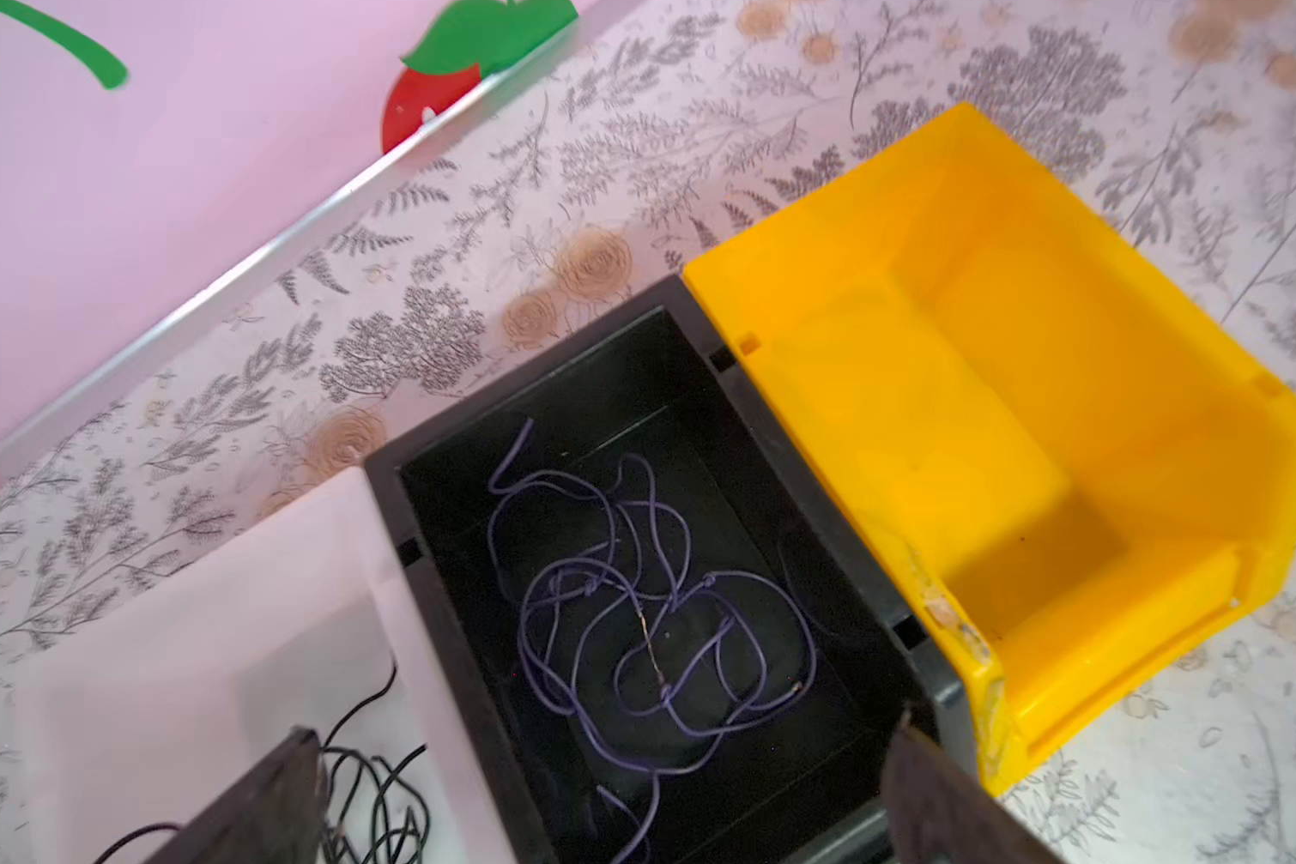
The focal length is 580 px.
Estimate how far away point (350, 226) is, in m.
0.30
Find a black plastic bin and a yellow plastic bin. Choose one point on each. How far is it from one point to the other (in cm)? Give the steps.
Black plastic bin: at (733, 829), depth ≈ 19.8 cm
Yellow plastic bin: at (1054, 446), depth ≈ 21.8 cm
Offset in the image plane ≈ 17.6 cm
Depth offset = 21.8 - 19.8 = 2.0 cm
Total distance = √(offset in the image plane² + depth offset²) = √(17.6² + 2.0²) = 17.7 cm
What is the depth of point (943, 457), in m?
0.23
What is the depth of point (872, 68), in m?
0.29
